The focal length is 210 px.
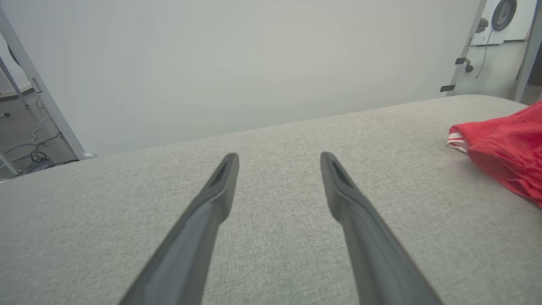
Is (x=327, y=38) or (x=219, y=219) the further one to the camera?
(x=327, y=38)

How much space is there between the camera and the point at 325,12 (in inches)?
19.59

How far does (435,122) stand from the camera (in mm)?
342

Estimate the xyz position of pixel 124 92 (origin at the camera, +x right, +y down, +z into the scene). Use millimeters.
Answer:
(-364, -132, 502)

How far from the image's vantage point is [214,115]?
0.584 metres

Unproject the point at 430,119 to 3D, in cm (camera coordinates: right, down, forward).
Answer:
(28.2, -4.6, 35.6)

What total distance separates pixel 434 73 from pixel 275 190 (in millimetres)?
748

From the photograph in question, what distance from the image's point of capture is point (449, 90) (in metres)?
0.715

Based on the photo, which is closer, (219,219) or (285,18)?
(219,219)

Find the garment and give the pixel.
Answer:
[504,148]

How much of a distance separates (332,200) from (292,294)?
97 millimetres

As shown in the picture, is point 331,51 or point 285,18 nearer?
point 285,18

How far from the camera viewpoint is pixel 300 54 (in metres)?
0.539

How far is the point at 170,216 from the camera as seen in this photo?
205mm

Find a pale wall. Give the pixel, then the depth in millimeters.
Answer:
[237, 63], 520 millimeters

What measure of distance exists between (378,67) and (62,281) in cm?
75.2

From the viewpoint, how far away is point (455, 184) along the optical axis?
21.5 centimetres

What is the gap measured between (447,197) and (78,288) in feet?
1.113

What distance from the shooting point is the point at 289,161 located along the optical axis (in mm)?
268
